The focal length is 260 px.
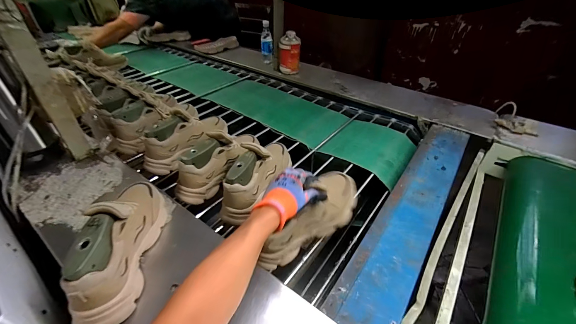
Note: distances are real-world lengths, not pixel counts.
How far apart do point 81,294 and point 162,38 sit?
181.5 cm

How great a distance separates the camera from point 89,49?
138.1 centimetres

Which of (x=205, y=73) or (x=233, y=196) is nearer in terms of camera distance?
(x=233, y=196)

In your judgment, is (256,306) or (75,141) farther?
(75,141)

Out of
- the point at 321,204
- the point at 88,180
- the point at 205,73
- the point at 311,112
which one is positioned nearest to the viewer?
the point at 321,204

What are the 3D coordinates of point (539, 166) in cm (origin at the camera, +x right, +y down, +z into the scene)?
(79.6, 1.5, 82.6)

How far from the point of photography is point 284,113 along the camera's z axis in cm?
110.8

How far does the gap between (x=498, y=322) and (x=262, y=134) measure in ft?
2.66

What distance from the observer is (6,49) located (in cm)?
55.9

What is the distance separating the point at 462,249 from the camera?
712mm

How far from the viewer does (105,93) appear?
3.105 ft

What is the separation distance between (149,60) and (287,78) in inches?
36.09

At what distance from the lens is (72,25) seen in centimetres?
200.1

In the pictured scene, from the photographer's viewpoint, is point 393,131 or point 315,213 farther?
point 393,131

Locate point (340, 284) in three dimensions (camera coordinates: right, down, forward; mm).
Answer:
(101, 238, 506)

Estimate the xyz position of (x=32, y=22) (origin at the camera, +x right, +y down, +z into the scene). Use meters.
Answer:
(-1.754, -0.953, 1.788)

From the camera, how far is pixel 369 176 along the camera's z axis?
79.4 centimetres

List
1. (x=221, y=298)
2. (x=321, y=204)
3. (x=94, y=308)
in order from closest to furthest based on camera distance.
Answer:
(x=221, y=298), (x=94, y=308), (x=321, y=204)

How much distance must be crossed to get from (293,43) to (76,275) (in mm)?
1179

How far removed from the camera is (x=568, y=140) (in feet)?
2.84

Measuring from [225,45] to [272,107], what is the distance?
751 millimetres

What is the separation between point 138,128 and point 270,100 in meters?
0.56

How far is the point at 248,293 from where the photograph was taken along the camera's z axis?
478 millimetres
